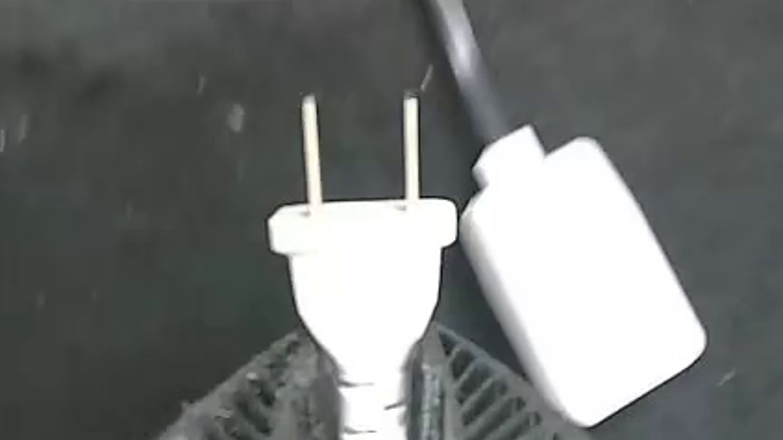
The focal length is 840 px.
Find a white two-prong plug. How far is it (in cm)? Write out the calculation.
Location: (363, 256)
Opposite edges: (290, 265), (438, 296)
Apparent span = √((438 - 290)² + (296 - 265)²) = 151 px
Actual span ≈ 2.1 cm
Distance from the camera = focal length · actual span / apparent span = 840 · 2.1 / 151 = 11.7 cm
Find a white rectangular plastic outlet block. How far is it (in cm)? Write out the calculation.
Location: (578, 281)
Opposite edges: (504, 139), (639, 396)
Apparent span = √((639 - 504)² + (396 - 139)²) = 290 px
Actual span ≈ 5.7 cm
Distance from the camera = focal length · actual span / apparent span = 840 · 5.7 / 290 = 16.5 cm
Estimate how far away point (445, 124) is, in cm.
17.9
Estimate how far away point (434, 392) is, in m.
0.11
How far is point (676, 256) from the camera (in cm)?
18.6
